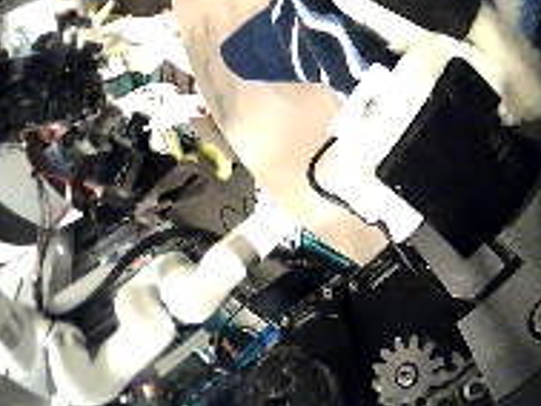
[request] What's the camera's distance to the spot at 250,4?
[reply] ~207 mm.
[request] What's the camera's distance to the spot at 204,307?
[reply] ~388 mm.
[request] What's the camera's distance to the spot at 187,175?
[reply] ~1430 mm.
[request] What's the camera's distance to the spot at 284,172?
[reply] ~362 mm.
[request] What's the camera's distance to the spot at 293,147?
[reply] ~316 mm.
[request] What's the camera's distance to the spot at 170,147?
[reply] ~1391 mm.
